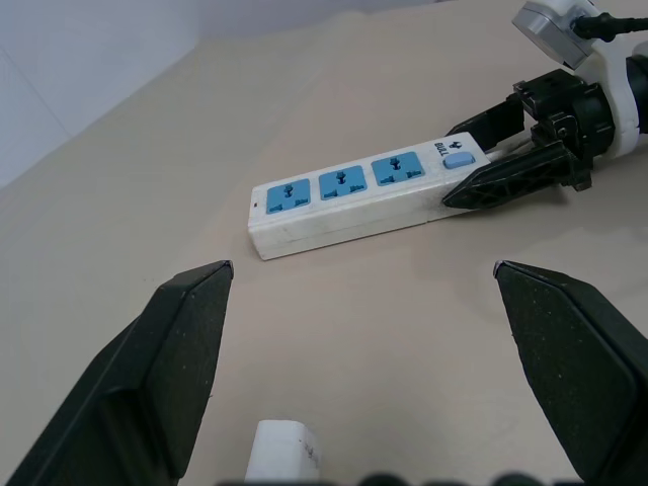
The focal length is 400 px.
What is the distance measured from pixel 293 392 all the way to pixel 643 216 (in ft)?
0.777

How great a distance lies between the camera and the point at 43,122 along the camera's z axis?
0.565 meters

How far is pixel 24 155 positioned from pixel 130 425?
63.8 cm

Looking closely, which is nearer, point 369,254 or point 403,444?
point 403,444

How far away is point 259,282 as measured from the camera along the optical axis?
286mm

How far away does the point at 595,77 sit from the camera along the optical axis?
226 millimetres

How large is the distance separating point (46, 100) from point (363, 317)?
1.936 ft

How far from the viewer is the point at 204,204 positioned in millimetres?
375

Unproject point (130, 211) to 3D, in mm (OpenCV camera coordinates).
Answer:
(-196, -34, 402)

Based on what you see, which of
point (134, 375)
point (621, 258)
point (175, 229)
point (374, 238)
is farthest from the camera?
point (175, 229)

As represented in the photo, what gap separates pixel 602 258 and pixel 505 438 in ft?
0.412

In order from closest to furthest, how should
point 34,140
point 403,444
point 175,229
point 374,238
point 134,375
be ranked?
1. point 134,375
2. point 403,444
3. point 374,238
4. point 175,229
5. point 34,140

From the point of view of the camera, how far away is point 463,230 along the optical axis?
0.270 m

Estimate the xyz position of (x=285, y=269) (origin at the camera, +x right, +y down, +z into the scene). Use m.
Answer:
(-0.028, 0.018, 0.288)

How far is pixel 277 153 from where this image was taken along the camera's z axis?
1.339 ft

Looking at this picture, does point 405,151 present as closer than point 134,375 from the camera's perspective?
No

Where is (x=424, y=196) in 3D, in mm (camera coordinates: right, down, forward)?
(66, -31, 263)

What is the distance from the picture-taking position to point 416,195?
26.2cm

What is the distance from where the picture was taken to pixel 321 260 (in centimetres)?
28.5

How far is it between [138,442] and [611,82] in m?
0.276

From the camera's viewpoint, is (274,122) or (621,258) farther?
(274,122)

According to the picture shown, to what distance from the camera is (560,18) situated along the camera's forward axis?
21.2 centimetres
